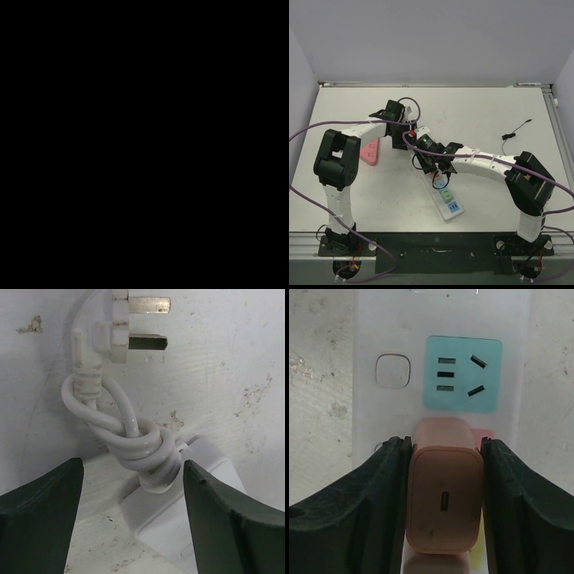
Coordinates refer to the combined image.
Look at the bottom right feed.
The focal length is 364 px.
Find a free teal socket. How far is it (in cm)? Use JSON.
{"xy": [462, 378], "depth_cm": 16.6}
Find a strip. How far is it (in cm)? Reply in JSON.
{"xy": [444, 308], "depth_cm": 15.9}
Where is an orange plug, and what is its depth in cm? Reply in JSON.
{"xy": [444, 498], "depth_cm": 13.1}
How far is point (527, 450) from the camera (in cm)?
20.8
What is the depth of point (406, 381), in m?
0.165
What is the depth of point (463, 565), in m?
0.136
